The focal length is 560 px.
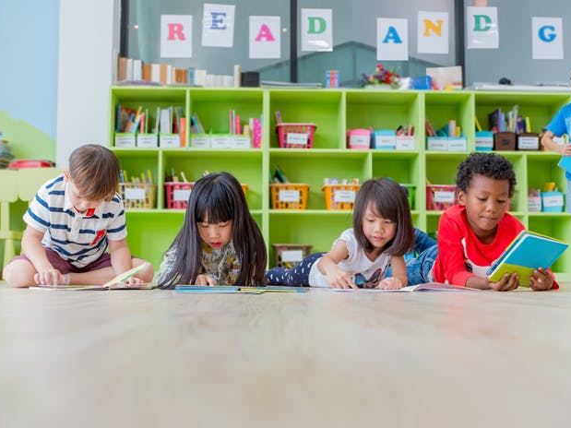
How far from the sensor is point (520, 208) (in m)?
3.21

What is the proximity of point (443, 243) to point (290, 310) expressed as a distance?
1453mm

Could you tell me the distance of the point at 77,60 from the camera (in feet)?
10.9

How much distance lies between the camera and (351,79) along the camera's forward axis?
360 cm

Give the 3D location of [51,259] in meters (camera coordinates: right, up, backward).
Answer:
(-0.73, -0.14, -1.76)

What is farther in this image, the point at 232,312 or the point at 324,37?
the point at 324,37

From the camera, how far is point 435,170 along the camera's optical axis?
3531 millimetres

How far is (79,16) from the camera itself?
3.34m

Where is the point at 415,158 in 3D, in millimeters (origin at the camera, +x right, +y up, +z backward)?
(767, 329, -3321)

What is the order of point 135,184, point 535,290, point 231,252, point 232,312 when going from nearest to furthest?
1. point 232,312
2. point 535,290
3. point 231,252
4. point 135,184

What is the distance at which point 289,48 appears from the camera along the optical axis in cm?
360

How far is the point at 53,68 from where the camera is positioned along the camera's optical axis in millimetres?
3488

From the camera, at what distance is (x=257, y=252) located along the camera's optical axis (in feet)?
5.31

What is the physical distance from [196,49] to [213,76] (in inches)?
11.8

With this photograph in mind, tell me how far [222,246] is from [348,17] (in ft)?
8.16

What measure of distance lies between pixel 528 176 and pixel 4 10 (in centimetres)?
342

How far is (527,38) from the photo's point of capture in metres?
3.65

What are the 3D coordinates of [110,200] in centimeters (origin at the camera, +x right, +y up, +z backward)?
(-52, 4, -168)

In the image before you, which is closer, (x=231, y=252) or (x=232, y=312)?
(x=232, y=312)

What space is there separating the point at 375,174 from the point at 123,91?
1599mm

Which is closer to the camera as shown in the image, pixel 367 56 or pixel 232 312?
pixel 232 312

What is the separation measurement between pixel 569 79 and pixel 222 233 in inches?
117

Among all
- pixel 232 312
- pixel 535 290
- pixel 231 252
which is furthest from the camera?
pixel 231 252
